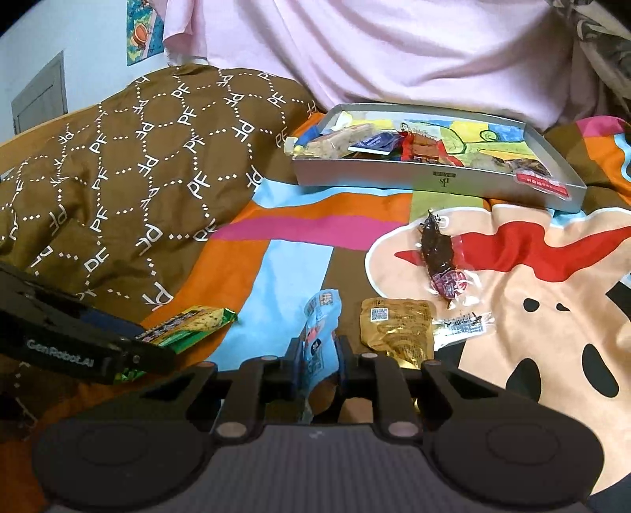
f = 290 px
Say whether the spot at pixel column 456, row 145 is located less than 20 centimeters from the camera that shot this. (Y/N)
N

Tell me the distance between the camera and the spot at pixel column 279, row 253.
27.3 centimeters

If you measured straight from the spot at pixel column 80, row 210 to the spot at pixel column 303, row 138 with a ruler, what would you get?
30.4 centimeters

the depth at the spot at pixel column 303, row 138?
34.5 centimeters

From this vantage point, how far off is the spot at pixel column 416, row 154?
32.4 centimeters

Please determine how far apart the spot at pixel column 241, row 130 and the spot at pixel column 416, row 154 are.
23.0 centimeters

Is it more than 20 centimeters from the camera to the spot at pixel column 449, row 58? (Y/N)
Y

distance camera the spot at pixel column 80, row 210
26.9 centimeters

